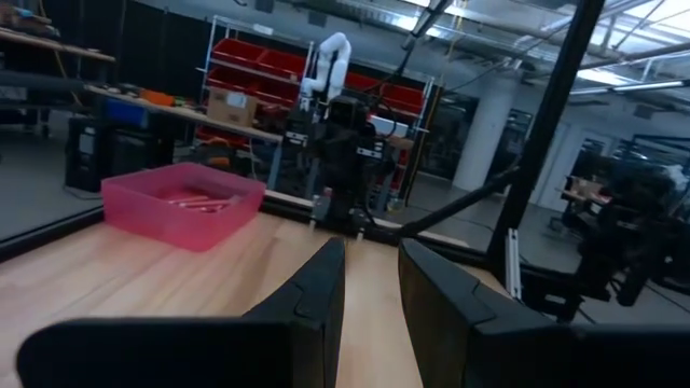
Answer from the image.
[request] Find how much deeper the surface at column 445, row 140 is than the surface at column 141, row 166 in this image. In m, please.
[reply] It's 2.34 meters farther away.
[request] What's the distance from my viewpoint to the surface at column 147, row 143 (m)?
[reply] 2.59 meters from the camera.
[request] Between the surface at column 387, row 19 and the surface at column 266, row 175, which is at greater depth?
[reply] My answer is the surface at column 387, row 19.
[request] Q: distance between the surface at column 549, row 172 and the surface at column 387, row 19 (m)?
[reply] Looks like 3.01 meters.
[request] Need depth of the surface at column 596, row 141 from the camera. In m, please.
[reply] It's roughly 4.70 meters from the lens.
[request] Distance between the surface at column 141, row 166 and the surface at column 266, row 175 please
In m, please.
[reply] I'd say 1.10 meters.
